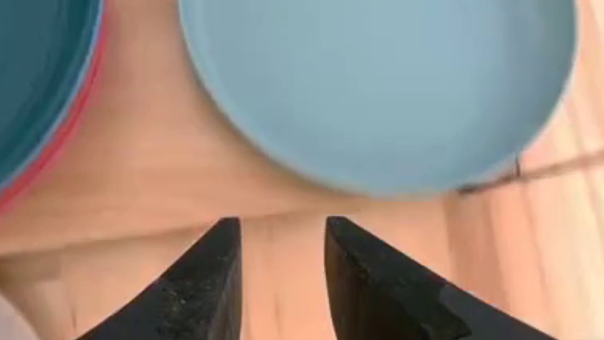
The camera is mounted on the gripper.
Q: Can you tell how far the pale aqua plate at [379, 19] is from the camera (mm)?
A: 256 mm
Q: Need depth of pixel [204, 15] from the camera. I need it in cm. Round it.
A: 23 cm
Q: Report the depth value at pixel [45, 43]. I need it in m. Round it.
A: 0.19 m
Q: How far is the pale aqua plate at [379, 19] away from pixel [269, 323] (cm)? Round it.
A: 16 cm
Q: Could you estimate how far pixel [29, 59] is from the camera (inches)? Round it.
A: 7 in
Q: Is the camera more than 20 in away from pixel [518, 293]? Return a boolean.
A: false
